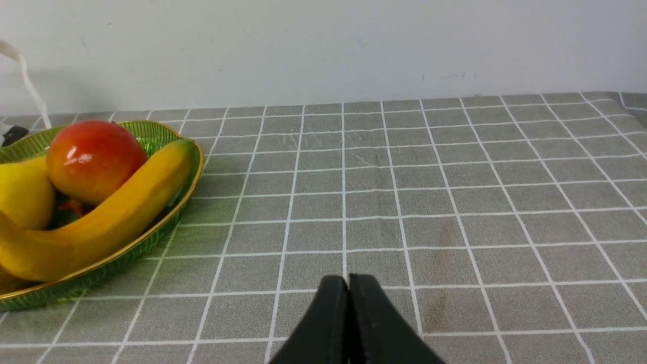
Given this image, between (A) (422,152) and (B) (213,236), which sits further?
(A) (422,152)

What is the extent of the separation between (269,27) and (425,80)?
193 mm

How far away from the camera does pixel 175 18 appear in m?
0.514

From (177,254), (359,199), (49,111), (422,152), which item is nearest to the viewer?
(177,254)

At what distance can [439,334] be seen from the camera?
291mm

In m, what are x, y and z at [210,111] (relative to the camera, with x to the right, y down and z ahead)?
(-0.156, -0.100, 0.581)

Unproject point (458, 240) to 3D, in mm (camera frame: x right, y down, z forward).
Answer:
(98, 40, 360)

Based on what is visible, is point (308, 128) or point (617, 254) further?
point (308, 128)

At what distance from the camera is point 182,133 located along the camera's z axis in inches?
21.27

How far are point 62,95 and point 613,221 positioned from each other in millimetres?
619

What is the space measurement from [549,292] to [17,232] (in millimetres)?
341

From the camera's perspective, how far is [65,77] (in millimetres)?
563

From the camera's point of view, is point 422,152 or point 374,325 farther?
point 422,152

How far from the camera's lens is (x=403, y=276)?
333 millimetres

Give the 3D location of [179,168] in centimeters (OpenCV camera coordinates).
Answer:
(-12.8, -1.9, 38.4)

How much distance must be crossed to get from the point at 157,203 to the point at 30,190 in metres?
0.092

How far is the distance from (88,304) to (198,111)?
1.014 feet

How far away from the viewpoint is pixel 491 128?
0.497 metres

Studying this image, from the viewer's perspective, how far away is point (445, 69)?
0.544 meters

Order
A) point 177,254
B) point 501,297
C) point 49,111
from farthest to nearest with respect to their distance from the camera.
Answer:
point 49,111 → point 177,254 → point 501,297

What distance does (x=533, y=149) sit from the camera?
18.03 inches

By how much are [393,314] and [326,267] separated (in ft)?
0.840

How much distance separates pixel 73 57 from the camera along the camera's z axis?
0.547m
